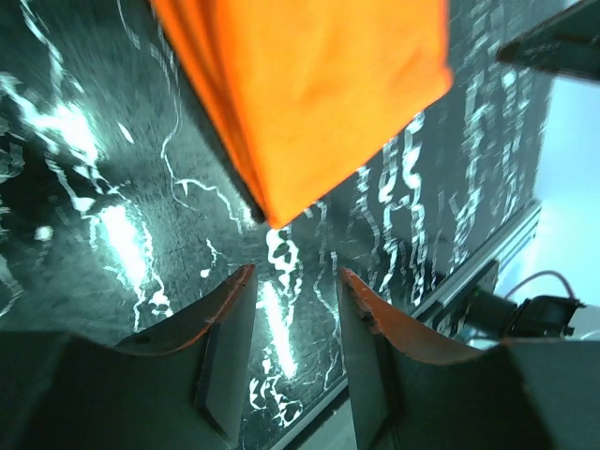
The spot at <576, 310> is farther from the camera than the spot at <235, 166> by 0.24 metres.
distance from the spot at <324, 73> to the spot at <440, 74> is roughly 0.14 metres
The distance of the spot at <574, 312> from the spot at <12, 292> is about 0.57 metres.
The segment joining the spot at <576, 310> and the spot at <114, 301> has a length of 0.53 metres.
